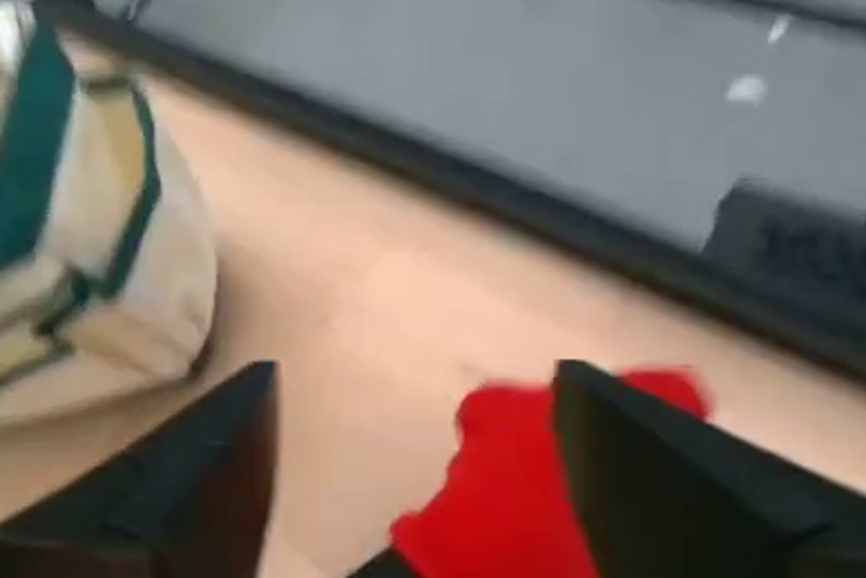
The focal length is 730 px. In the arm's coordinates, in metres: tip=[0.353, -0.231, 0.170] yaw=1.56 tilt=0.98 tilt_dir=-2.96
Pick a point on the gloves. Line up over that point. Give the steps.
Gloves: pixel (532, 507)
Going straight down, the gripper lands at: (493, 554)
Gap right in the image: about 0.012 m
Gap up in the image: about 0.012 m
Image right, in the arm's axes = (cos(yaw), sin(yaw)) = (cos(1.56), sin(1.56)) = (0.011, 1.000)
Image up, in the arm's axes = (-sin(yaw), cos(yaw)) = (-1.000, 0.011)
Move = gap right * image right + gap up * image up = 0.012 * (0.011, 1.000) + 0.012 * (-1.000, 0.011) = (-0.012, 0.012) m
Target = tip + move = (0.353, -0.231) + (-0.012, 0.012) = (0.341, -0.219) m
Distance to move = sqrt((-0.012)^2 + 0.012^2) = 0.017 m
Already lined up (within 0.02 m)? 0.017 < 0.02, so yes
